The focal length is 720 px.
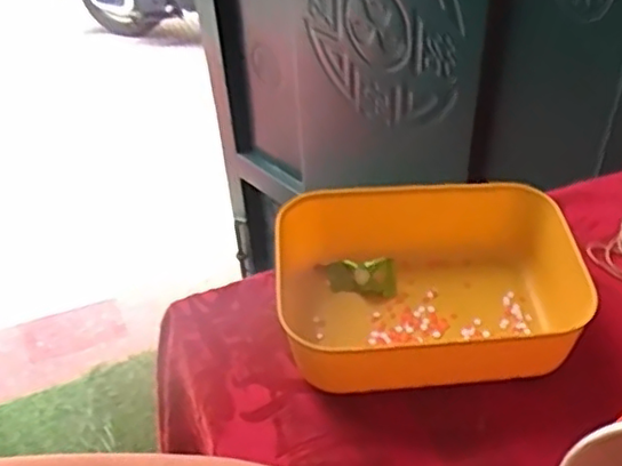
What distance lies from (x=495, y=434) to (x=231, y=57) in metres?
0.94

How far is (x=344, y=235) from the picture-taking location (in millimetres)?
517

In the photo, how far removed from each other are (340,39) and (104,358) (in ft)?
3.27

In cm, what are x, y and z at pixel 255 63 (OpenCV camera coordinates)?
(-8.2, -26.4, 117.5)

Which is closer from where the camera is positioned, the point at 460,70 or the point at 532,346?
the point at 532,346

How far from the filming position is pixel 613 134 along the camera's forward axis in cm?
67.5

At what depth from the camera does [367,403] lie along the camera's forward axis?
43.3cm

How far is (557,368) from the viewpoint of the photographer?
433mm

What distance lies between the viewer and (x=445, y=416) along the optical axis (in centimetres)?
42.0

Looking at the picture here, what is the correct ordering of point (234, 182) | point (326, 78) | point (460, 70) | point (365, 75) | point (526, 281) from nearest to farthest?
point (526, 281) < point (460, 70) < point (365, 75) < point (326, 78) < point (234, 182)

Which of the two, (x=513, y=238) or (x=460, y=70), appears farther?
(x=460, y=70)

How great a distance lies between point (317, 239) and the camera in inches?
20.16

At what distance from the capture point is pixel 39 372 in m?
1.65

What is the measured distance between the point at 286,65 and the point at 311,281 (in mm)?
688

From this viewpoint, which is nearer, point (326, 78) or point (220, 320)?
point (220, 320)

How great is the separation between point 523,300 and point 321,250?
0.15 m

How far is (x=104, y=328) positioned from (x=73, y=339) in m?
0.07

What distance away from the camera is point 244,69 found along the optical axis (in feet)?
4.03

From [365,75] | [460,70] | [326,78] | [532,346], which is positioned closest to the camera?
[532,346]

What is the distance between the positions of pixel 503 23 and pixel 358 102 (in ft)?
0.89

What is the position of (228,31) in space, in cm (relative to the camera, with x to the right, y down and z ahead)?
(-12.7, -32.1, 121.1)

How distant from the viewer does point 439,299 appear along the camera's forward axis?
0.49 meters

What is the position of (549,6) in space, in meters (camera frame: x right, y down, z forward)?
(0.240, -0.229, 0.711)
